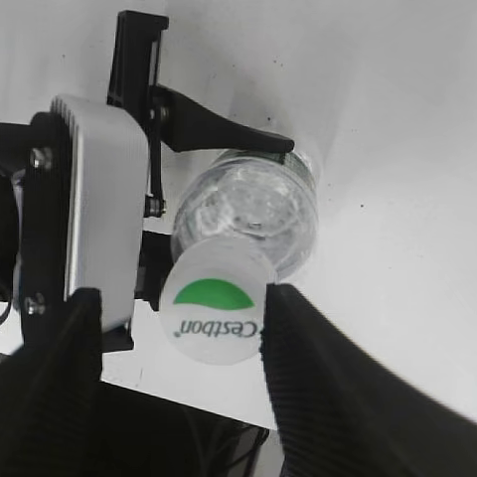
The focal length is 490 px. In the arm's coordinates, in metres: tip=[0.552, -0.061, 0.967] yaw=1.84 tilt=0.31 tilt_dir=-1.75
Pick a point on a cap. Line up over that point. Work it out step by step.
Cap: pixel (213, 311)
Spot straight below the gripper: (194, 302)
Error right in the image ≈ 0.006 m
Error up in the image ≈ -0.003 m
Image right, in the arm's axes = (cos(yaw), sin(yaw)) = (cos(1.84), sin(1.84)) = (-0.266, 0.964)
Image up, in the arm's axes = (-sin(yaw), cos(yaw)) = (-0.964, -0.266)
Move = error right · image right + error up · image up = 0.006 · (-0.266, 0.964) + (-0.003) · (-0.964, -0.266) = (0.001, 0.007) m
Target = tip + move = (0.552, -0.061) + (0.001, 0.007) = (0.553, -0.054) m
Distance to move = √(0.001² + 0.007²) = 0.007 m
Lined up already (within 0.02 m)? 0.007 < 0.02, so yes
